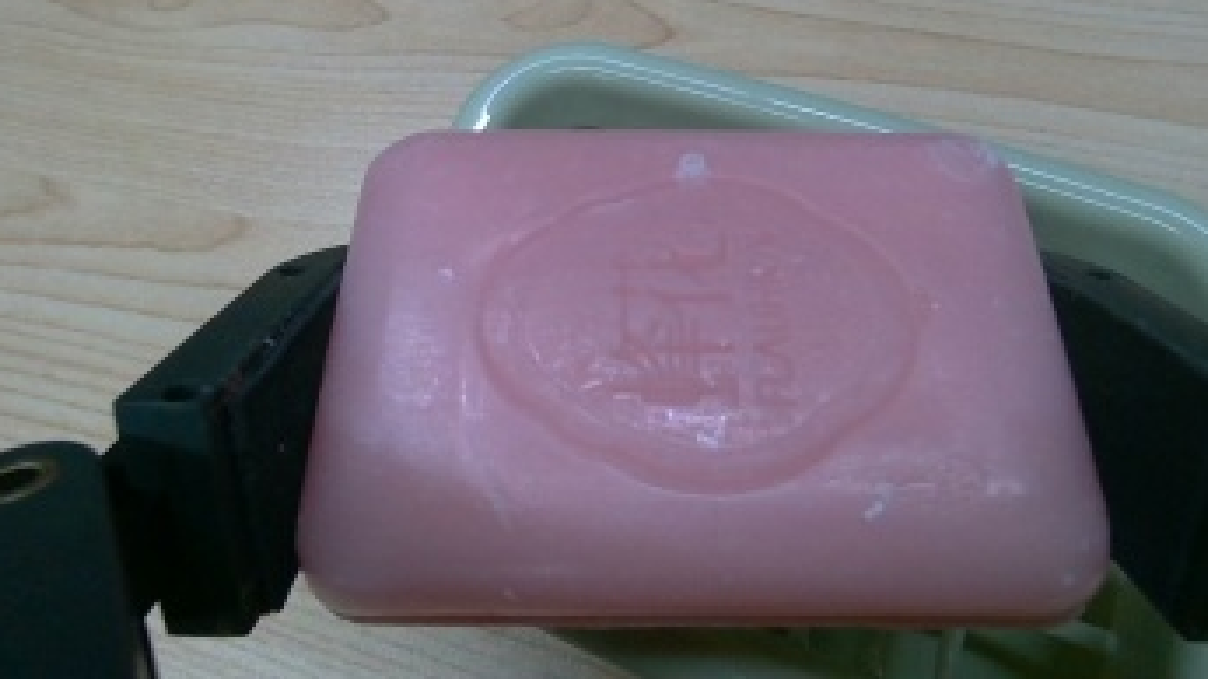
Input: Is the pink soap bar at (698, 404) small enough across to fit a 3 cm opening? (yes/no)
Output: no
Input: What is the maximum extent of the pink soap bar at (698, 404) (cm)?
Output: 7.5 cm
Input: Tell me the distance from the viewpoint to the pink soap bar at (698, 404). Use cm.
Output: 7.2 cm
